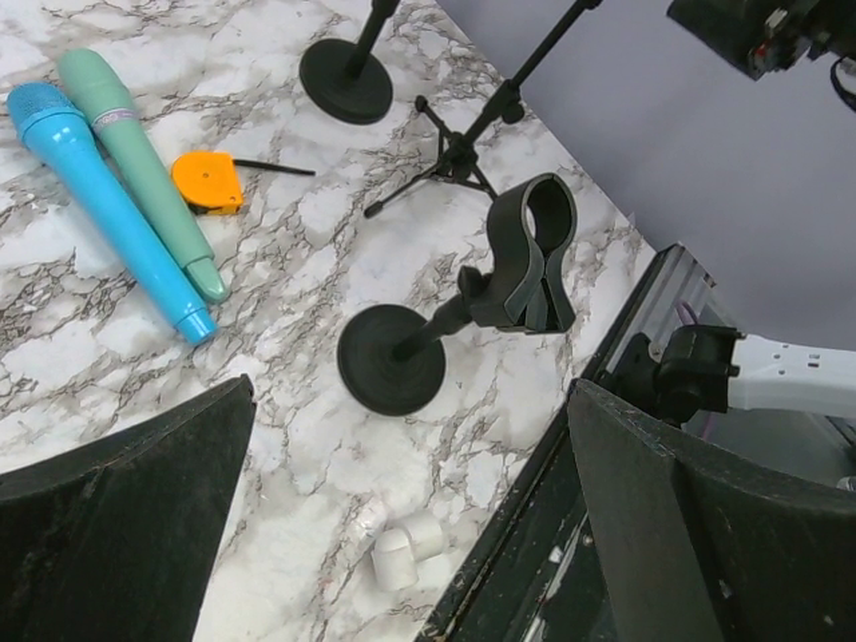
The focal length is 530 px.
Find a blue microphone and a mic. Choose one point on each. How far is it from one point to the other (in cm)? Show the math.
Blue microphone: at (51, 127), depth: about 39.4 cm
Mic: at (94, 86), depth: about 42.2 cm
Offset across the image: about 4.7 cm
Depth offset = 42.2 - 39.4 = 2.8 cm
Total distance = sqrt(offset across the image^2 + depth offset^2) = sqrt(4.7^2 + 2.8^2) = 5.5 cm
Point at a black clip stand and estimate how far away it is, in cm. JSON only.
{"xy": [391, 348], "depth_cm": 49.7}
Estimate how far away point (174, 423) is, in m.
0.108
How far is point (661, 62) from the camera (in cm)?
66.7
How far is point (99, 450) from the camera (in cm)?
9.3
